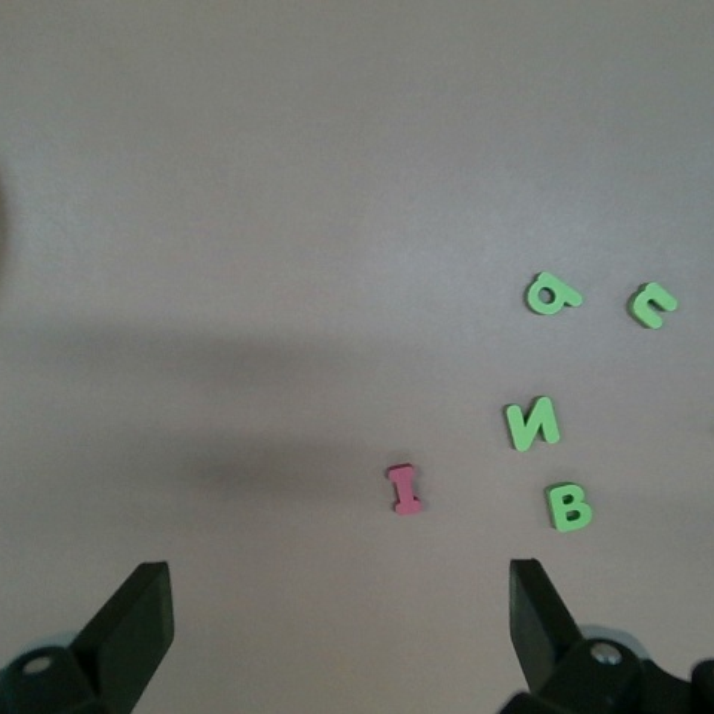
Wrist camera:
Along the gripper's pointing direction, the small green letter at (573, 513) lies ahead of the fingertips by 21.4 cm.
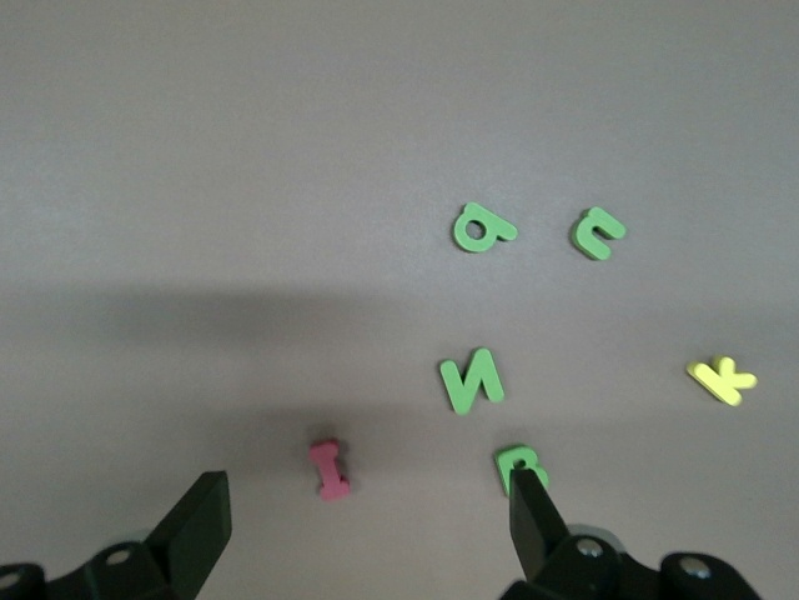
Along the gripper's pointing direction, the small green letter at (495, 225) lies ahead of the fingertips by 11.0 cm.
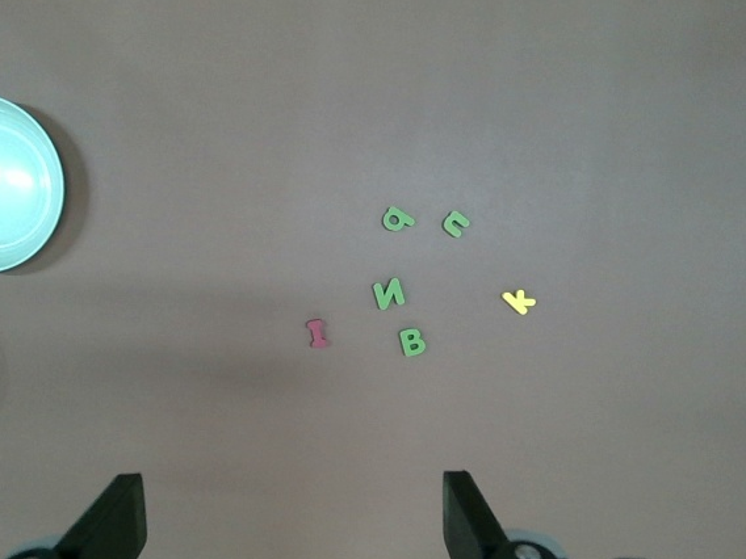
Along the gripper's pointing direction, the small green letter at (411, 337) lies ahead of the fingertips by 42.0 cm.
